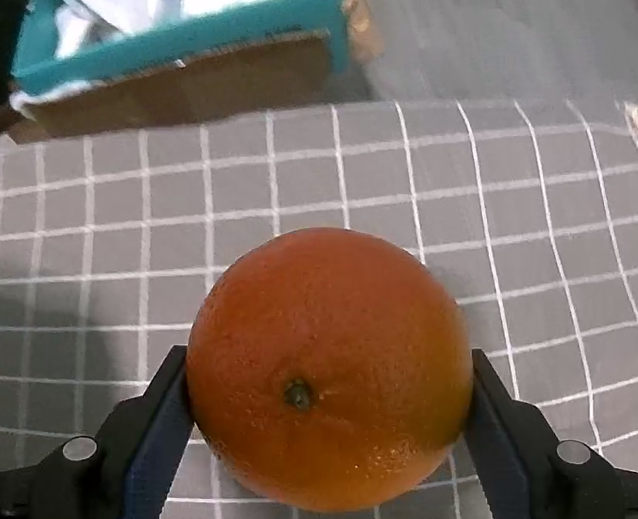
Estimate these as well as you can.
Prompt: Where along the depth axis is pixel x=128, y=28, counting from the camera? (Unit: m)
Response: about 0.426 m

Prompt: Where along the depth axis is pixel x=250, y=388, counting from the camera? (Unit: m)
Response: about 0.091 m

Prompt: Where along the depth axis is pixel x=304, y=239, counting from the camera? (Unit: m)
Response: about 0.105 m

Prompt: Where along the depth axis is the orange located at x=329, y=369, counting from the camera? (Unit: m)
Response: about 0.088 m

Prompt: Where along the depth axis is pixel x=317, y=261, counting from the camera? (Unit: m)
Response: about 0.099 m

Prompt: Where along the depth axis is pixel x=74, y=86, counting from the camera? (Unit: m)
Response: about 0.410 m

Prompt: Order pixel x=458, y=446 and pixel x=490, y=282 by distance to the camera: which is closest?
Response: pixel x=458, y=446

